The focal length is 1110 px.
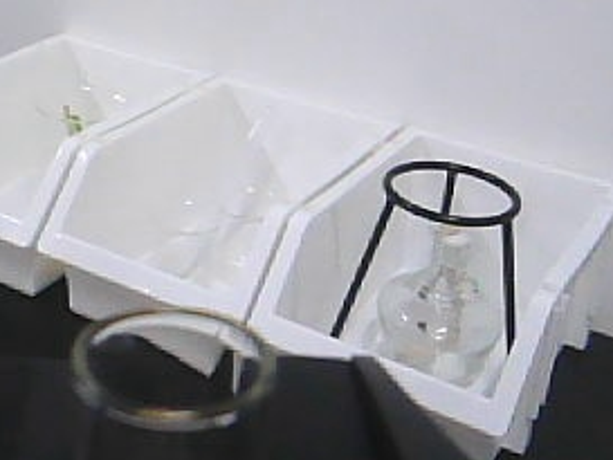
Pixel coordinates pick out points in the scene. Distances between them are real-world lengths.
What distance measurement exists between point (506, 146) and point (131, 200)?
0.266m

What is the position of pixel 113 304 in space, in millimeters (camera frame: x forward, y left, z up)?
(728, 127, -50)

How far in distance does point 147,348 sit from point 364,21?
72.4 cm

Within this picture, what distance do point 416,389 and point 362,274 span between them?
9.8cm

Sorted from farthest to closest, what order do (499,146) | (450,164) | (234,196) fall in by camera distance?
(234,196)
(499,146)
(450,164)

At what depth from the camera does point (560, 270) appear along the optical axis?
0.654 metres

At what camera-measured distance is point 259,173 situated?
88.5cm

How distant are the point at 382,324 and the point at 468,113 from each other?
179 millimetres

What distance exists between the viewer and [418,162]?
0.725m

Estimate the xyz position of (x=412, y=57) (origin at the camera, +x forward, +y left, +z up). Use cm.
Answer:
(80.8, -7.5, 12.5)

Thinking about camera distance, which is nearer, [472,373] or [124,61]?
[472,373]

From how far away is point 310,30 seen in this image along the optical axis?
32.85 inches

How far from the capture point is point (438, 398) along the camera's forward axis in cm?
62.0

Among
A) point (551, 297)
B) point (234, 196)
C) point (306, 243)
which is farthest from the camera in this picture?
point (234, 196)

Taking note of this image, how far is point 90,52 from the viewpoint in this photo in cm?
92.2

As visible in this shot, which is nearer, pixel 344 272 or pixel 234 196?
pixel 344 272

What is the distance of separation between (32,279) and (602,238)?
37.4 cm

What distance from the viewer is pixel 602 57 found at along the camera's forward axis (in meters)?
0.751

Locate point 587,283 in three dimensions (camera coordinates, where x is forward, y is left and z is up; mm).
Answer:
(769, -182, -34)

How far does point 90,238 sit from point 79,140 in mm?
68

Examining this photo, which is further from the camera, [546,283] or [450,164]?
[450,164]

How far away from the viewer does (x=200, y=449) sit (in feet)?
0.301

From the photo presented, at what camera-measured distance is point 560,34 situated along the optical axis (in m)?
0.757
